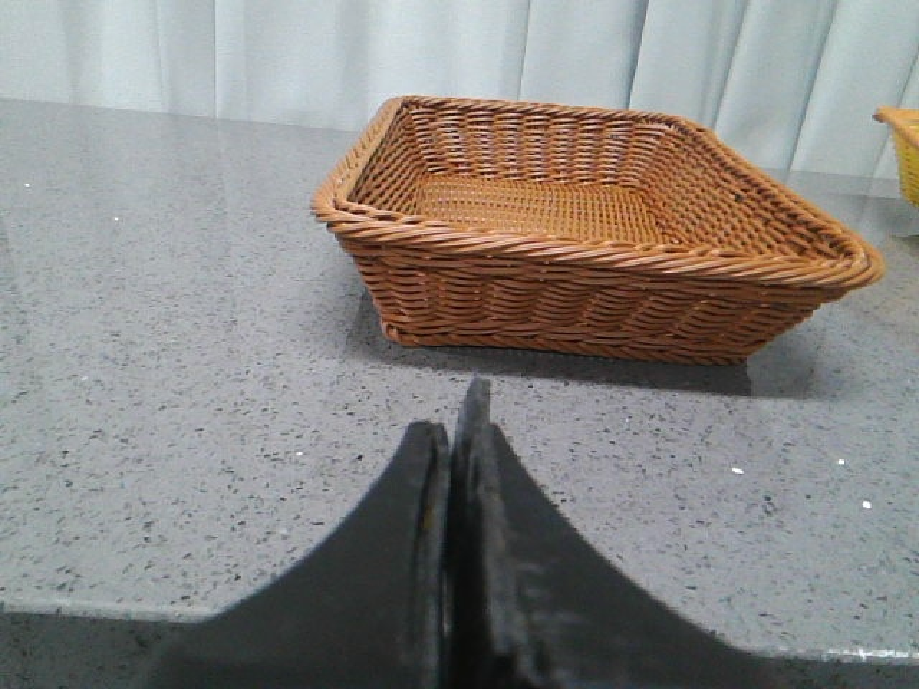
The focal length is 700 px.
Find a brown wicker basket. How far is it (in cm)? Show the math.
Location: (575, 274)
Opposite edges: (314, 213), (874, 249)
Span in the image = √((874 − 314)² + (249 − 213)²) = 561 px
Physical span ≈ 23.8 cm
Depth = focal length × physical span / span in the image = 700 × 23.8 / 561 = 29.7 cm
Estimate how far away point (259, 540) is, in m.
0.210
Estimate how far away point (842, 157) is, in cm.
77.4
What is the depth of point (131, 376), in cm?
28.4
